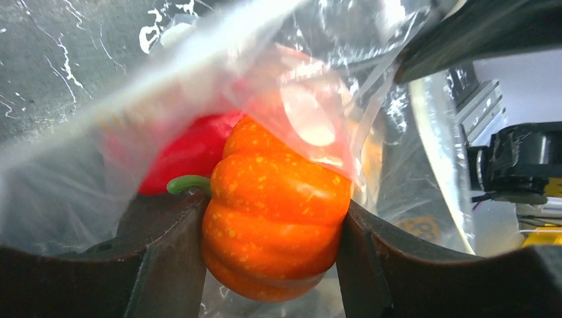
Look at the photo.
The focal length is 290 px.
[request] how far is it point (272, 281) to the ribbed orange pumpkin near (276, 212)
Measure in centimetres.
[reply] 2.6
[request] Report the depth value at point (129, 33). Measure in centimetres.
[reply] 20.4
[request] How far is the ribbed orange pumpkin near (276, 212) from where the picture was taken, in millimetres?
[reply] 94
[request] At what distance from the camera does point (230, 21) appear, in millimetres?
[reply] 241
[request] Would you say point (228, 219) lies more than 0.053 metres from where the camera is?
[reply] Yes
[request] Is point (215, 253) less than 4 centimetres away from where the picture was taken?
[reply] No
